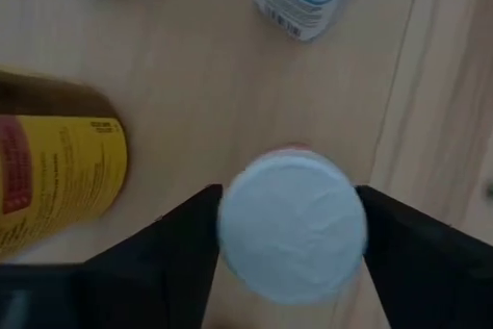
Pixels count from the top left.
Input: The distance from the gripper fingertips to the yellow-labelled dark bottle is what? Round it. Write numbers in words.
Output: eight centimetres
